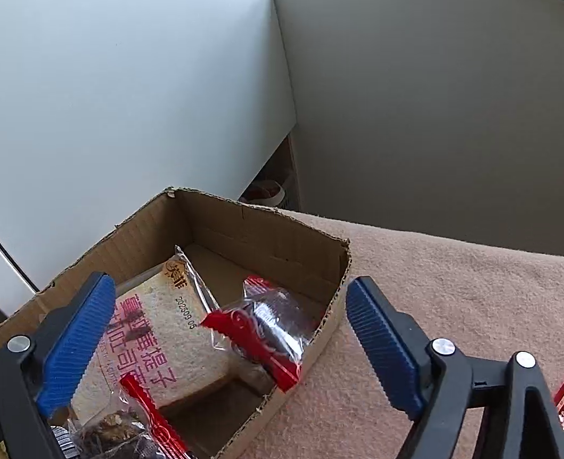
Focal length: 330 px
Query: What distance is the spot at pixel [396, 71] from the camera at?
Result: I'd estimate 55.2 centimeters.
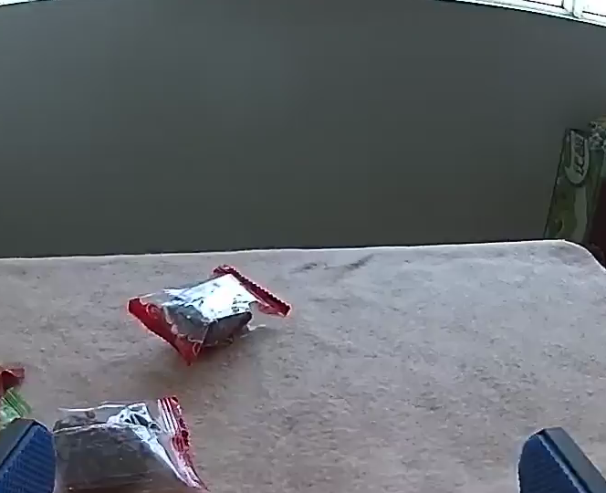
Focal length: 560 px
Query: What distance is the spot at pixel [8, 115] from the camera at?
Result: I'd estimate 73.5 centimeters.
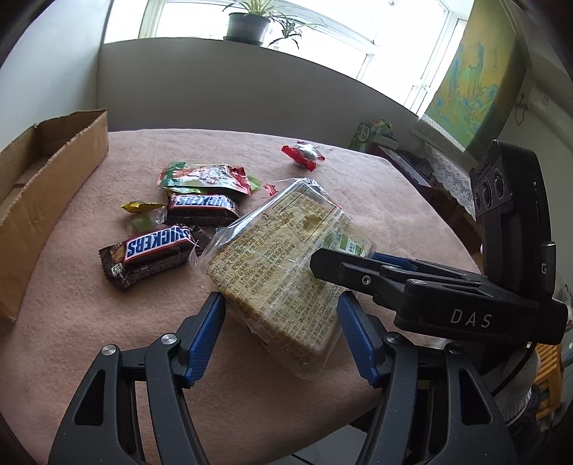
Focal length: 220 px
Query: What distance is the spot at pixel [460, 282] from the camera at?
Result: I'd estimate 6.9 centimeters.
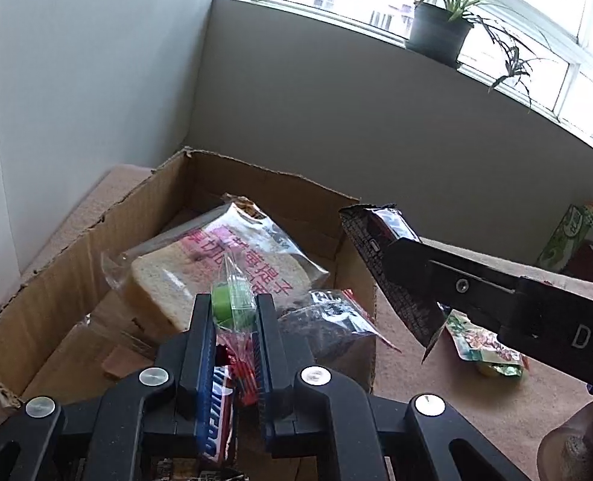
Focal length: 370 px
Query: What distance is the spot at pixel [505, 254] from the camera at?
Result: I'd estimate 100.4 centimeters.
